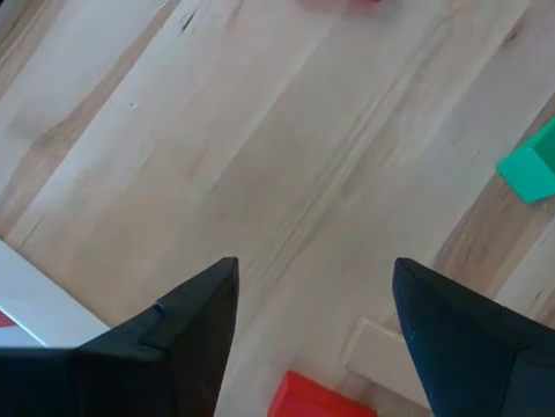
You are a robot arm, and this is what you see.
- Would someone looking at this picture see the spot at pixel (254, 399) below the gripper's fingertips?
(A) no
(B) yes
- (B)
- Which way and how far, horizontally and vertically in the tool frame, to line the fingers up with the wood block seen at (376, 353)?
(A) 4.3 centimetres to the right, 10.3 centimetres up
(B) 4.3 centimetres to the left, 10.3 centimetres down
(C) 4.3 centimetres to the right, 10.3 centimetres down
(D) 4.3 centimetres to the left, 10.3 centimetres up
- (C)
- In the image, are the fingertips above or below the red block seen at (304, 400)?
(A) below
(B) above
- (B)
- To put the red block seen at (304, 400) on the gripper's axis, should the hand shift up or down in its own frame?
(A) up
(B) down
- (B)
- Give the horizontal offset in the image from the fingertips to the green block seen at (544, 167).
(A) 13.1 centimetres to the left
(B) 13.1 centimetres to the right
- (B)
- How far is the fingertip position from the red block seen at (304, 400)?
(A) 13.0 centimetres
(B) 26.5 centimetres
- (A)
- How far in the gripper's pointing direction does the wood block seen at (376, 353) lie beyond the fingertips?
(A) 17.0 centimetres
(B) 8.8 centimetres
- (B)
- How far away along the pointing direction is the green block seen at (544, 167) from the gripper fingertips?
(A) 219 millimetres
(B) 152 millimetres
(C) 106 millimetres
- (C)
